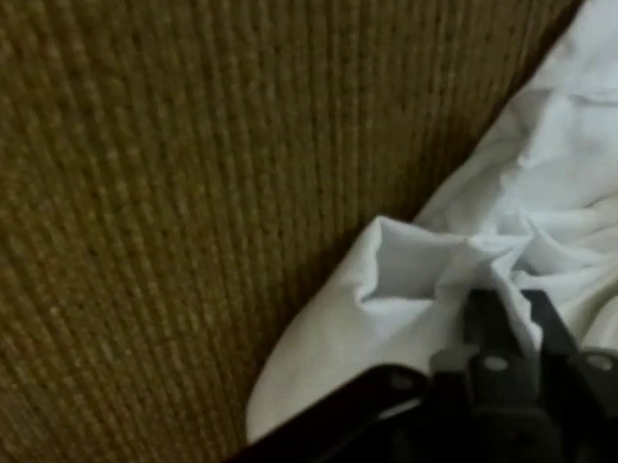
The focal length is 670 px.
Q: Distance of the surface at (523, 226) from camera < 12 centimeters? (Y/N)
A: N
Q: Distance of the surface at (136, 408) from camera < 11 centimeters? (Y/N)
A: N
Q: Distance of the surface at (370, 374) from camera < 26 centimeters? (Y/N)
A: Y
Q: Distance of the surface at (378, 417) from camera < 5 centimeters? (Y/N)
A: N
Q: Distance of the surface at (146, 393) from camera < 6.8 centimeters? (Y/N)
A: N
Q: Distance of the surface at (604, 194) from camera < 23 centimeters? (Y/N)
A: Y
